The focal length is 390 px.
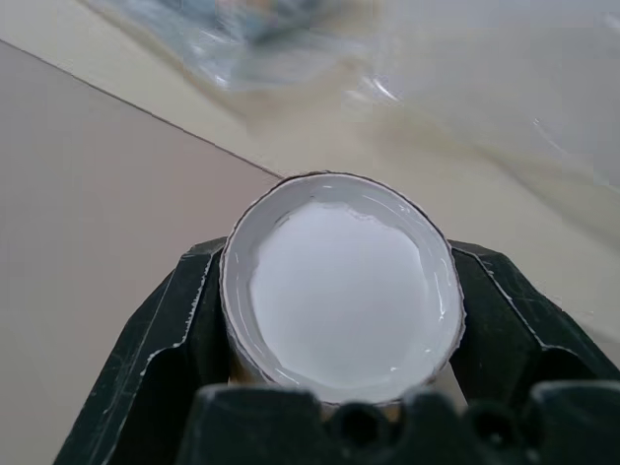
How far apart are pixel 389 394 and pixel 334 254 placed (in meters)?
0.028

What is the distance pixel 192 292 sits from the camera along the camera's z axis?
67 millimetres

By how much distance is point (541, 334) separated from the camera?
60mm

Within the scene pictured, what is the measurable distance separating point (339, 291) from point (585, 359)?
1.59 inches

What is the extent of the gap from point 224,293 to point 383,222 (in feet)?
0.121

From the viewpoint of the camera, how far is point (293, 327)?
2.81 inches

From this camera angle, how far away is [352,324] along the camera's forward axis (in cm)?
7.3

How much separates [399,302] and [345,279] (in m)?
0.011

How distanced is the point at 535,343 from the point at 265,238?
0.165 feet

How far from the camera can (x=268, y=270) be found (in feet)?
0.250

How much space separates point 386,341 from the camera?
0.237ft

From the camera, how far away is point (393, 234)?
0.271 ft

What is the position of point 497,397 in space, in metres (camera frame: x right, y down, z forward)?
(0.032, 0.028, 0.066)

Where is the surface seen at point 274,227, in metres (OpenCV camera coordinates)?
(-0.007, -0.001, 0.081)

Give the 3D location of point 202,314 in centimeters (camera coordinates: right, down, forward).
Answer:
(-1.8, 1.3, 6.3)

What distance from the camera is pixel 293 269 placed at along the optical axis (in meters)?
0.077

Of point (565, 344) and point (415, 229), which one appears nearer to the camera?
point (565, 344)

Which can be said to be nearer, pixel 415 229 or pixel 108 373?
pixel 108 373

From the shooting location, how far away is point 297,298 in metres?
0.074

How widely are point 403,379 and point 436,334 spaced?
0.010 meters
